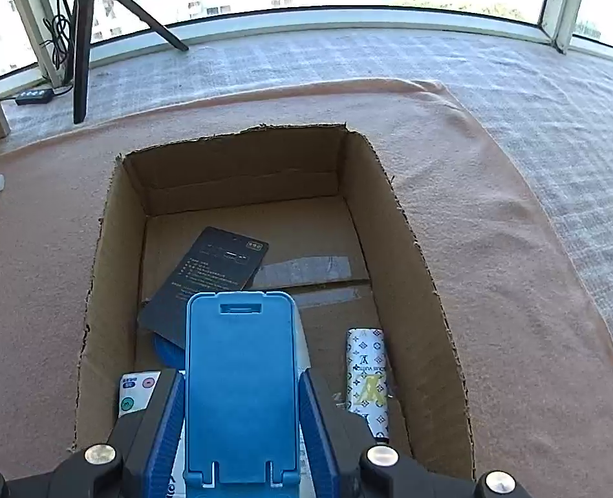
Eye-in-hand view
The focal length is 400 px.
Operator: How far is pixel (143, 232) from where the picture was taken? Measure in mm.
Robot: ~275 millimeters
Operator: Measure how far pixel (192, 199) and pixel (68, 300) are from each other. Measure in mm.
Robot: ~120 millimeters
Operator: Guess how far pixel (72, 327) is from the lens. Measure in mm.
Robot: ~237 millimeters
